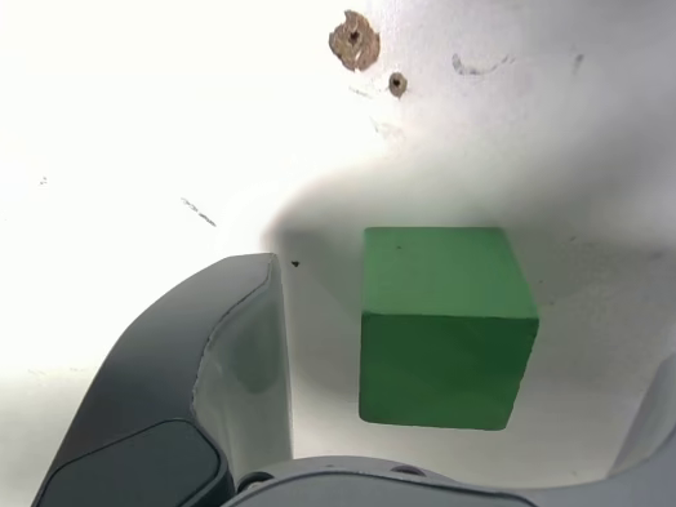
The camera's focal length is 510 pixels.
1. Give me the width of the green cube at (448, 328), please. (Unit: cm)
3.9 cm
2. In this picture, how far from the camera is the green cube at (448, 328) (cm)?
11.5 cm
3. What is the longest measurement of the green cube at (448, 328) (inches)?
2.2 in
